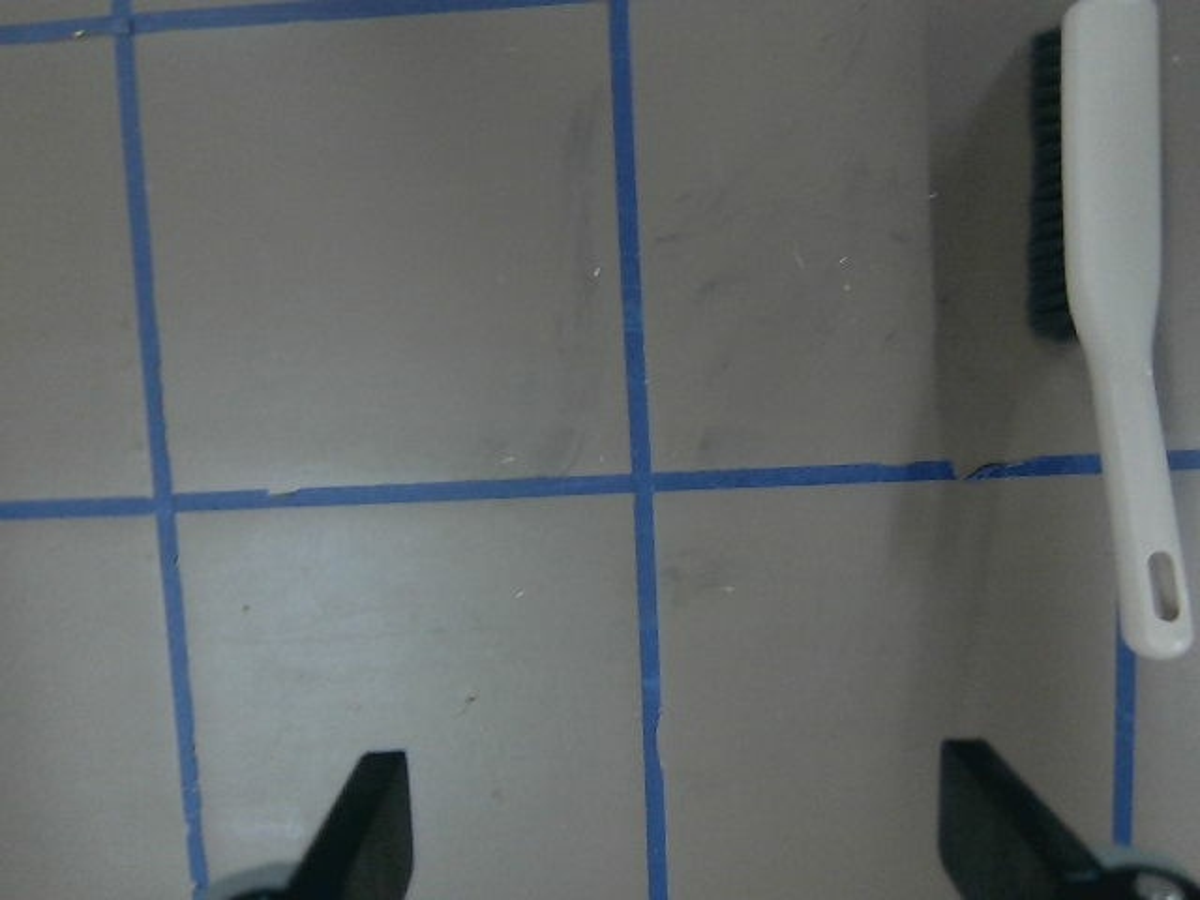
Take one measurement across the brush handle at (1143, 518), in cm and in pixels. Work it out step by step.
True span: about 12.1 cm
Edge pixels: (1124, 363), (1160, 657)
Span in pixels = sqrt((1160 - 1124)^2 + (657 - 363)^2) = 296 px
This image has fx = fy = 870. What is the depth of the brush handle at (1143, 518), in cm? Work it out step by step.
Depth = focal length * true span / span in pixels = 870 * 12.1 / 296 = 35.6 cm
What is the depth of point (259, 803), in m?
0.46
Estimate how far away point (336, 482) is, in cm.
44.1
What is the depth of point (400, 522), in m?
0.44
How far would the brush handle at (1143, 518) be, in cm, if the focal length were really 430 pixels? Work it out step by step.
Depth = focal length * true span / span in pixels = 430 * 12.1 / 296 = 17.6 cm
